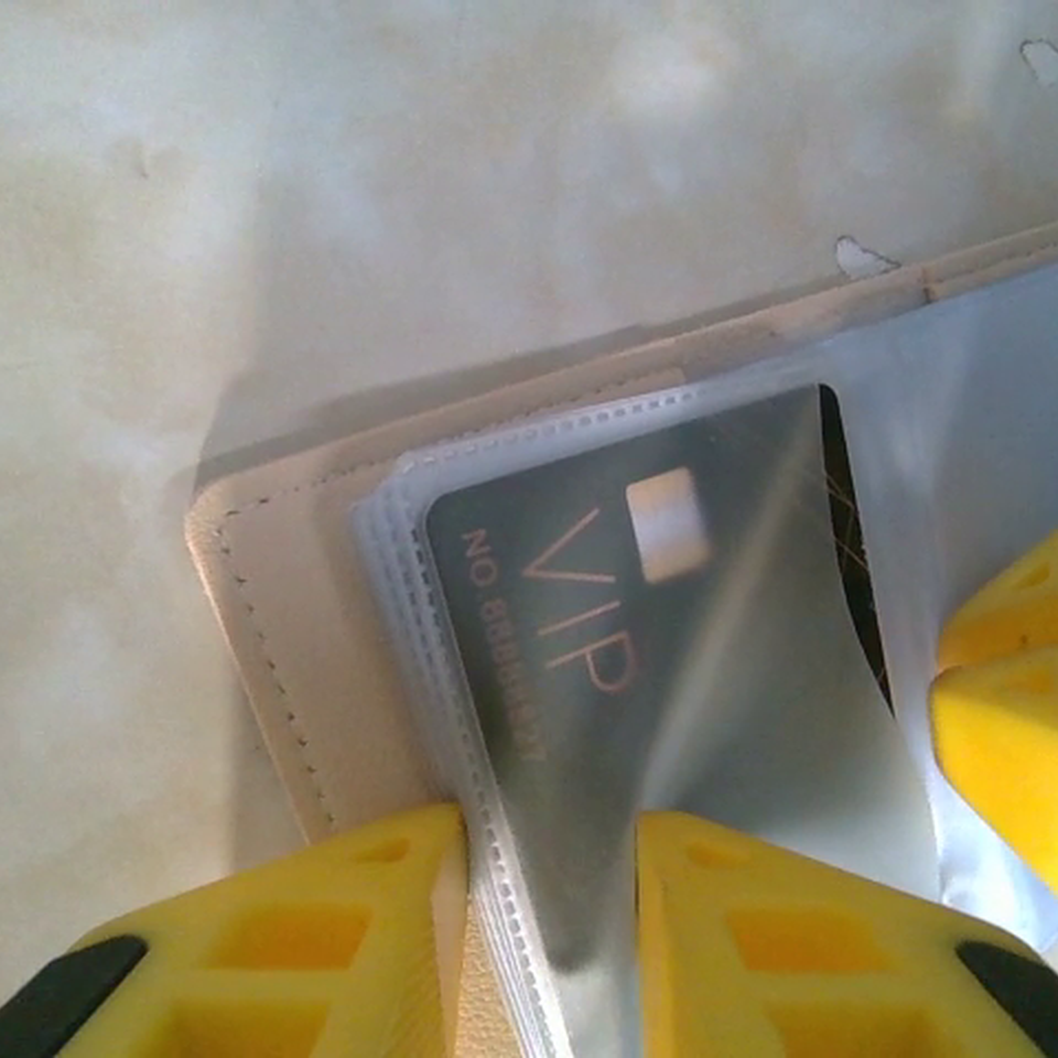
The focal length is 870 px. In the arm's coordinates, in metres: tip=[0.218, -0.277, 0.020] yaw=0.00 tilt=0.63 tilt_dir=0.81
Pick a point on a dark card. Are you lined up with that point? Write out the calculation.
Dark card: at (600, 640)
Where the gripper would land if lowered vertically: (548, 852)
Gap right in the image ≈ 0.005 m
Gap up in the image ≈ 0.023 m
Image right, in the arm's axes = (cos(yaw), sin(yaw)) = (cos(0.00), sin(0.00)) = (1.000, 0.000)
Image up, in the arm's axes = (-sin(yaw), cos(yaw)) = (0.000, 1.000)
Move = gap right × image right + gap up × image up = 0.005 × (1.000, 0.000) + 0.023 × (0.000, 1.000) = (0.005, 0.023) m
New position = tip + move = (0.218, -0.277) + (0.005, 0.023) = (0.223, -0.254) m
Length of the move = √(0.005² + 0.023²) = 0.024 m
Lined up (within 0.02 m)? 0.024 ≥ 0.02, so no
